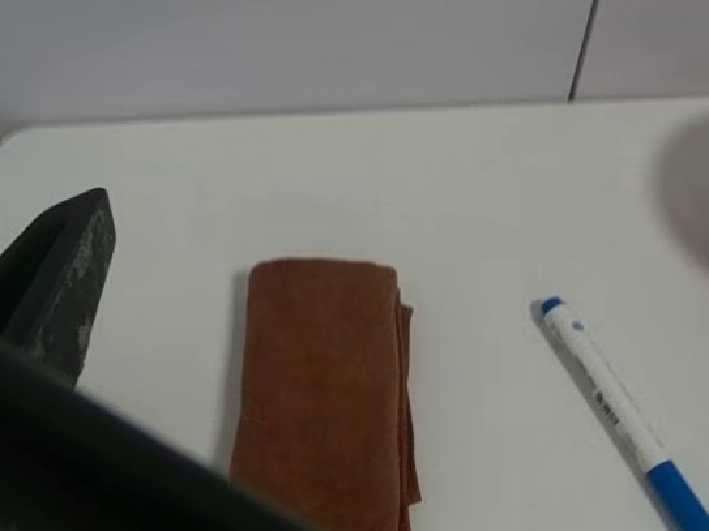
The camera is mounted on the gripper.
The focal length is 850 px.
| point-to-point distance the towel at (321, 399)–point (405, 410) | 2.1 inches |
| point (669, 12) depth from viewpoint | 20.3 inches |
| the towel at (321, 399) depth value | 16.8 inches |
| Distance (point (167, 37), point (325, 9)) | 4.0 inches |
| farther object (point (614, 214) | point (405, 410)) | Point (614, 214) |
